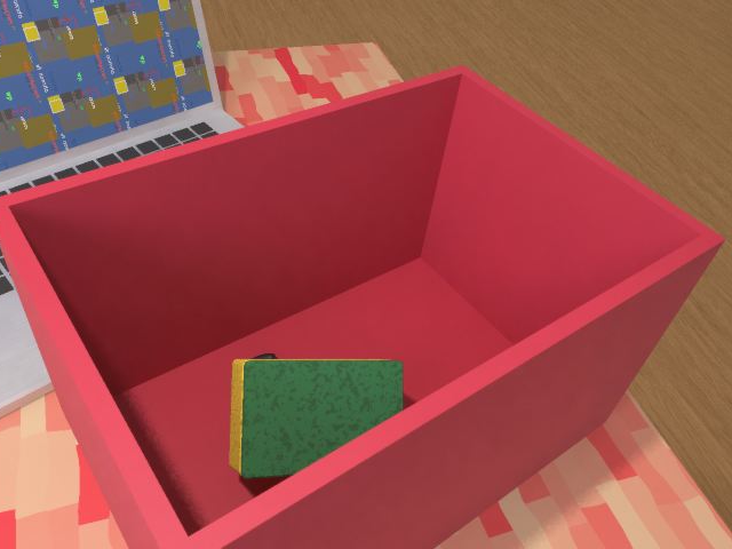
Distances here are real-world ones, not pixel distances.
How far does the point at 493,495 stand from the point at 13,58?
48.5cm

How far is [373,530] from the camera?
0.940 ft

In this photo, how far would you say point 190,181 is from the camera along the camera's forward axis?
13.95 inches

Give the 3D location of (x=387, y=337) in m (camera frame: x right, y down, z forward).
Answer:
(0.016, 0.047, 0.487)

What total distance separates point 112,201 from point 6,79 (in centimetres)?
27.7

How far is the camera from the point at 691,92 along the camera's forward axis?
225.9 cm

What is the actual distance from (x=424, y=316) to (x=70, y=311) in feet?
0.831

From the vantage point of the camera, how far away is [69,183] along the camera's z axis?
31.5cm

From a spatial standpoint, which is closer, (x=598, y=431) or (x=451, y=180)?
(x=598, y=431)

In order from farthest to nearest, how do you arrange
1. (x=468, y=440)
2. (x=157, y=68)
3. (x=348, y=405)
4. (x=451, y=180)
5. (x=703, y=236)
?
1. (x=157, y=68)
2. (x=451, y=180)
3. (x=348, y=405)
4. (x=703, y=236)
5. (x=468, y=440)

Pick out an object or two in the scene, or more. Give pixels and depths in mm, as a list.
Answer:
- sponge [305, 410]: 366 mm

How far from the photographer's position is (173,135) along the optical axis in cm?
62.3

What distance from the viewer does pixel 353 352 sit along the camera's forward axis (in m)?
0.474

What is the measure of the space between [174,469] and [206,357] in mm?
85

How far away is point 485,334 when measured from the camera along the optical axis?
1.639 ft

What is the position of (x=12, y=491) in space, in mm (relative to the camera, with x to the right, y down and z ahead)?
(-204, 125, 379)

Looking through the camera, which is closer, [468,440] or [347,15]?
[468,440]

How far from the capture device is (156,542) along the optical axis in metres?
0.203
